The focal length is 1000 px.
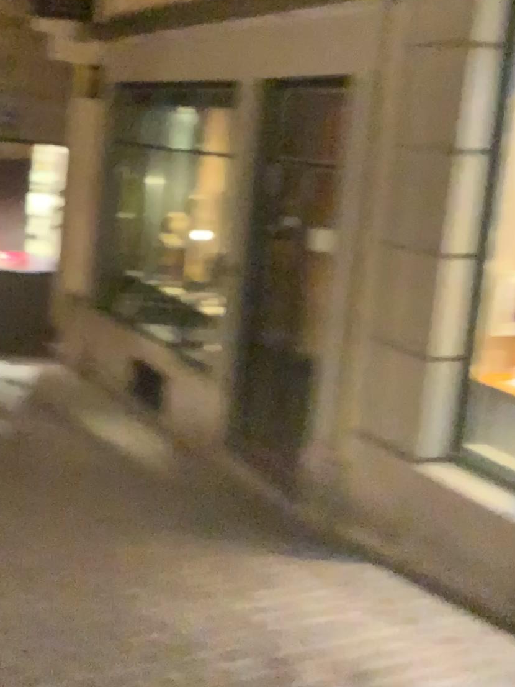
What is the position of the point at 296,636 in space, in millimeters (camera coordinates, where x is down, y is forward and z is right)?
(1106, 3983, 141)

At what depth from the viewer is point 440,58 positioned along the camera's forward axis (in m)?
4.57

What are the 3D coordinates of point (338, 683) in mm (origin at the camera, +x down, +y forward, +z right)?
(1164, 3647, 272)

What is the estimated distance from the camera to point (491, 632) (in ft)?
13.8

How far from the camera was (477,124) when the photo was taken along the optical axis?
4452mm

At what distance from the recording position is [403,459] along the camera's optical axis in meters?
4.85

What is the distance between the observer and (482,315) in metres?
4.67

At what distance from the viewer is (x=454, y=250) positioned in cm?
461

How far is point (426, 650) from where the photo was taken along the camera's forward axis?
13.0 feet

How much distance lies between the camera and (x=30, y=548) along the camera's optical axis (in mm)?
4659

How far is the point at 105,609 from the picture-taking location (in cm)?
409
